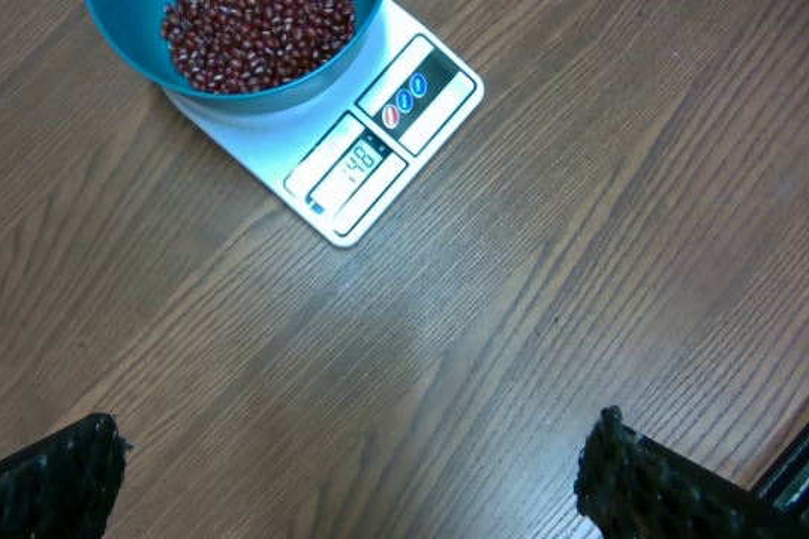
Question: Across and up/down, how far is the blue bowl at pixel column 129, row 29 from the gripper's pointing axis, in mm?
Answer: Go 131 mm left and 75 mm up.

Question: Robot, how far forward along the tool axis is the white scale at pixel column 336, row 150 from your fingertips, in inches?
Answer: Approximately 10.0 in.

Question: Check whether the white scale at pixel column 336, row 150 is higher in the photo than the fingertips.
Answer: Yes.

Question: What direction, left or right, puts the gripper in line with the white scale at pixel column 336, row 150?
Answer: Hmm, left.

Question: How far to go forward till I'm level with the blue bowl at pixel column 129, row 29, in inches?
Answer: Around 9.3 in to go.

